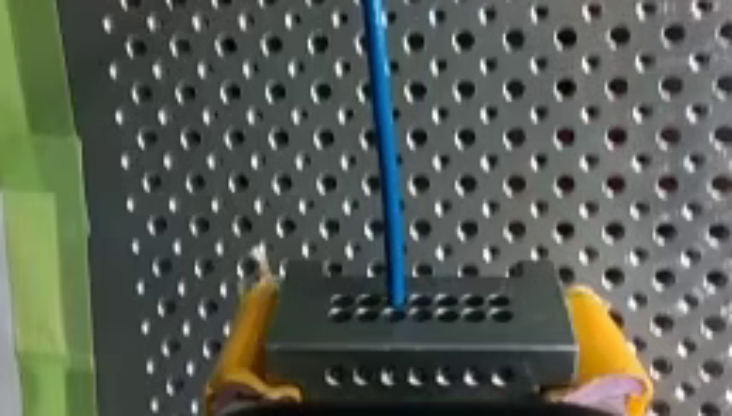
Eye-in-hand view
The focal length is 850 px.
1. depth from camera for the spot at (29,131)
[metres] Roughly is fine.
approximately 0.39 m
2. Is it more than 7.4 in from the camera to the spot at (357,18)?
yes
